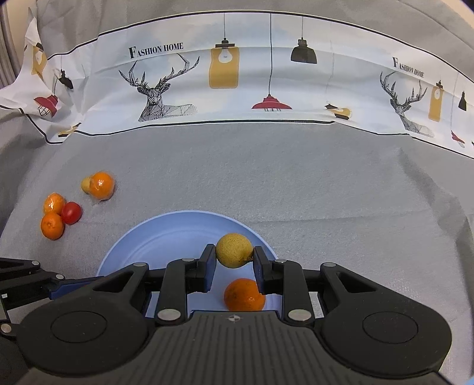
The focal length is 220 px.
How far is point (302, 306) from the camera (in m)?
0.062
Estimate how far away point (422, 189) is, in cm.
28.1
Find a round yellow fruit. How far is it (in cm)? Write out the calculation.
Position in the image: (234, 250)
Edge pixels: (234, 233), (234, 268)
Size in pixels = 268 − 233 = 35 px
Actual size ≈ 2.3 cm
Distance from the camera = focal length × actual size / size in pixels = 220 × 2.3 / 35 = 14.5 cm
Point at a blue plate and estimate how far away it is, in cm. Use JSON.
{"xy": [168, 237], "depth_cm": 24.2}
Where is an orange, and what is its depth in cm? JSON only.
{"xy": [242, 296], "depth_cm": 18.0}
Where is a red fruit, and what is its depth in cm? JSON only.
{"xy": [71, 213], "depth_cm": 24.7}
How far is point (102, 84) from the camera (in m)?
0.415
